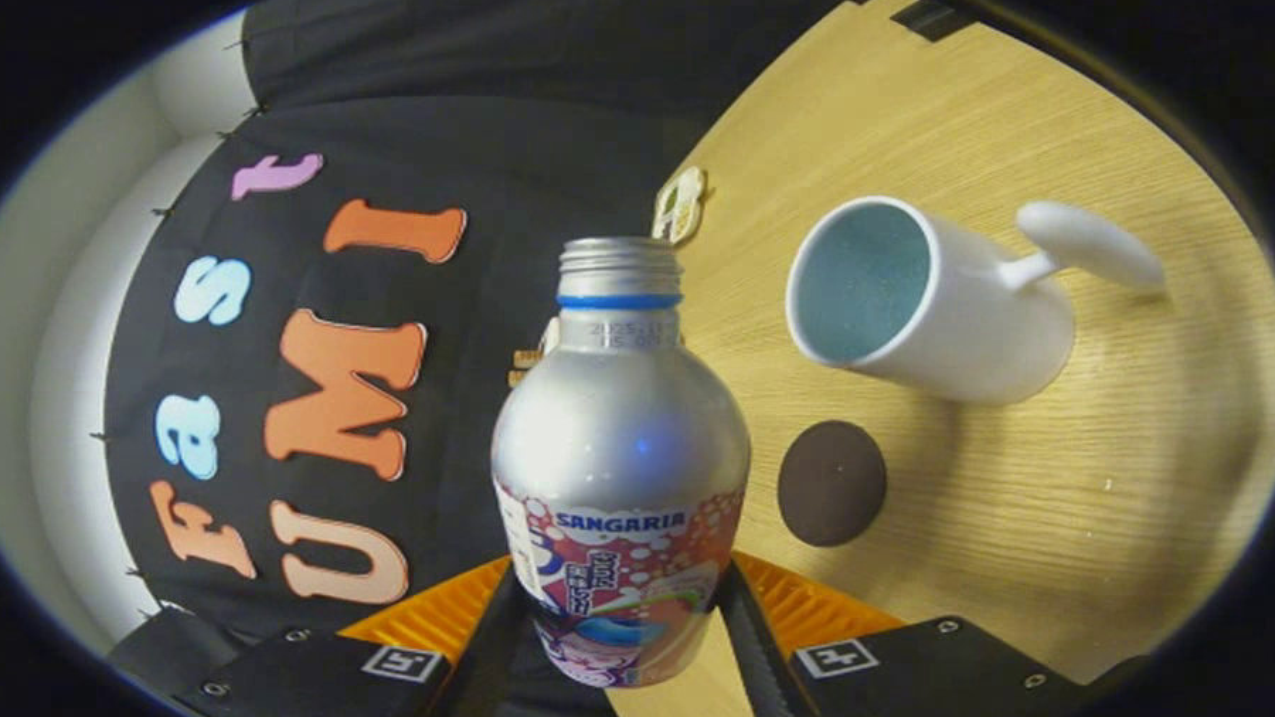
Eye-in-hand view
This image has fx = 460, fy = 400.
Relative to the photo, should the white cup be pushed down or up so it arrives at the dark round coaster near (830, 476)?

Down.

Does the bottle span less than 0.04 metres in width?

No.

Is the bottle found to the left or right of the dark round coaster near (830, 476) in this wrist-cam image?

Left.

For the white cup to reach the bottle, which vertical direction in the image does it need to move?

Down.

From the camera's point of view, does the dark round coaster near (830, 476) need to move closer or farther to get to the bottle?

Closer.

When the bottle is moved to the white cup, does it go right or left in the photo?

Right.

